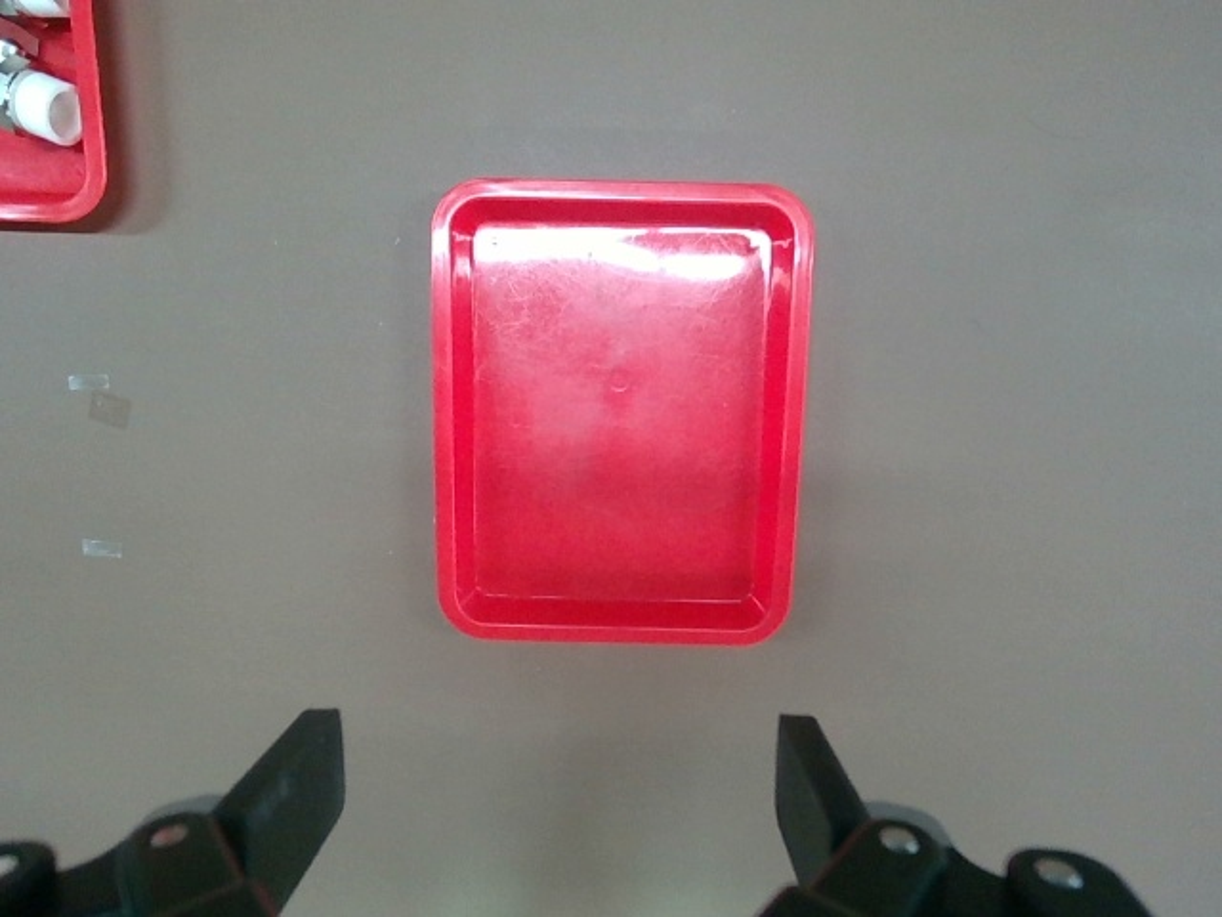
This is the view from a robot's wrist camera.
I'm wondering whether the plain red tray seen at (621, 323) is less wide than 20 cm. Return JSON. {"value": false}
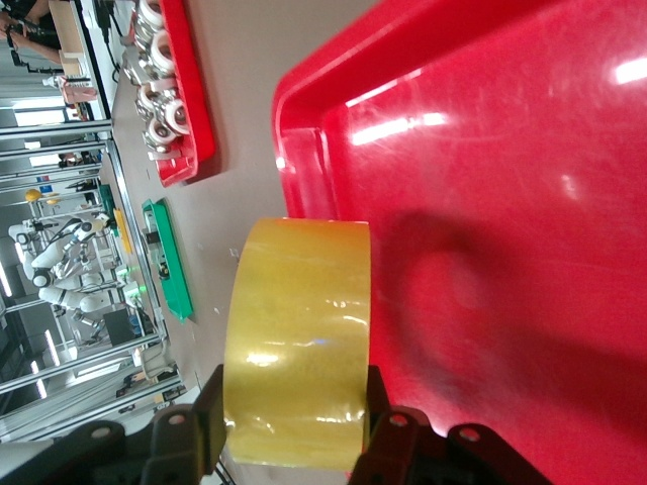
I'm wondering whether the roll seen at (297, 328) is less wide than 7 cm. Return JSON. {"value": true}
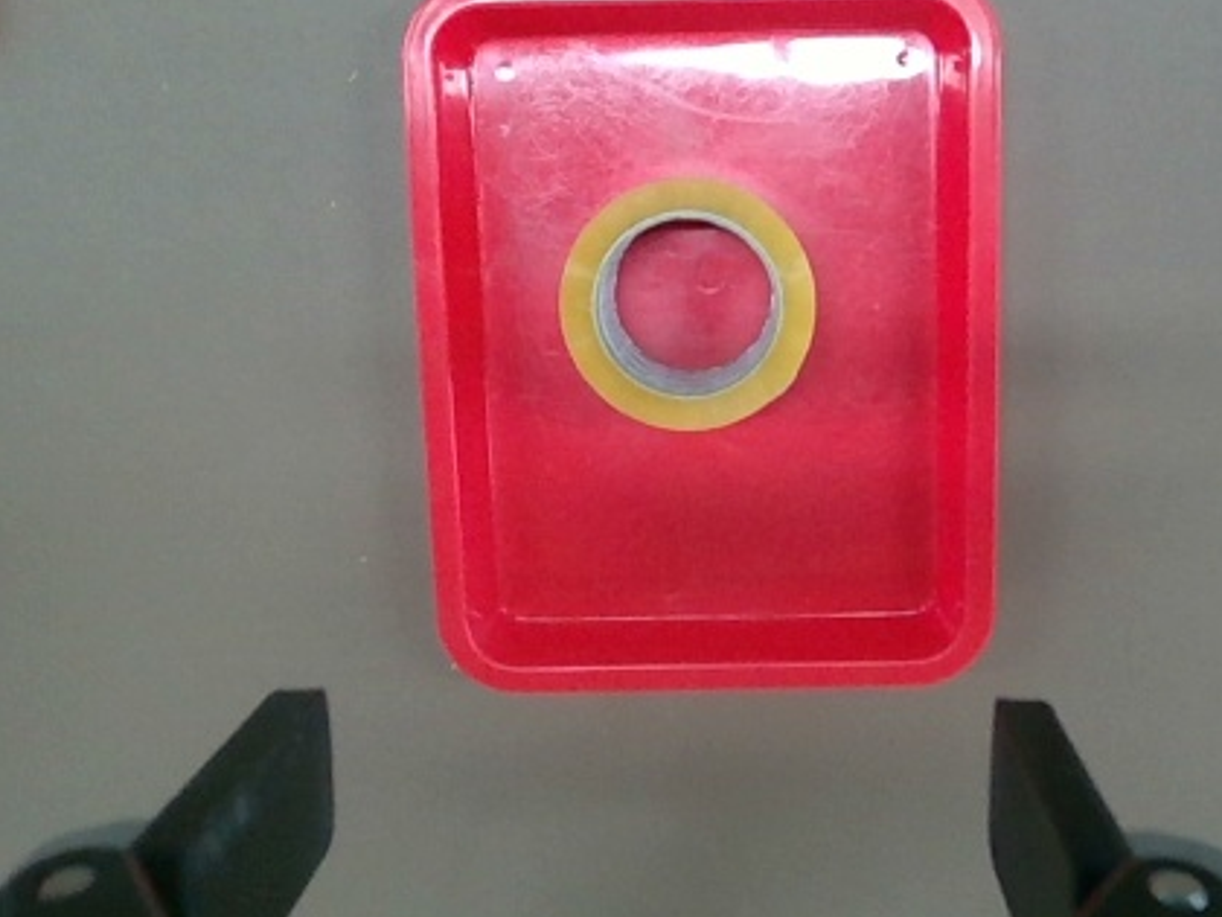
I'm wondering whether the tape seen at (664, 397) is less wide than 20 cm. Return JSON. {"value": true}
